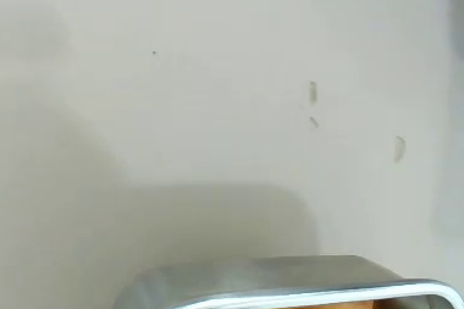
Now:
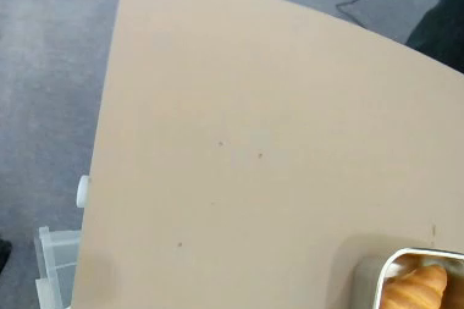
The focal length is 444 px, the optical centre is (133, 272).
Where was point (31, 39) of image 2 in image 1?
out of view
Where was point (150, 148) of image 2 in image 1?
out of view
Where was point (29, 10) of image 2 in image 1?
out of view
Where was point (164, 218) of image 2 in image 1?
out of view
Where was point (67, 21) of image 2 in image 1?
out of view
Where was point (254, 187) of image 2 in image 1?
out of view
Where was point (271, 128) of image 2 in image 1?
out of view
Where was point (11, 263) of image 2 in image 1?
out of view
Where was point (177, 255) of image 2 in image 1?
out of view
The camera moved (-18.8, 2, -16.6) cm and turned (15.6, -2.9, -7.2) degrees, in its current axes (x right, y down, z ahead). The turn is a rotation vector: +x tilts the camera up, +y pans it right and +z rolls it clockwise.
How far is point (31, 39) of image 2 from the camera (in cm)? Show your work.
Match in image 1: out of view, so can't triangulate
Depth by eye ~ 114.5 cm
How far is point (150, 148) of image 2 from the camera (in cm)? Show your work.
Match in image 1: out of view, so can't triangulate
Depth by eye ~ 32.7 cm
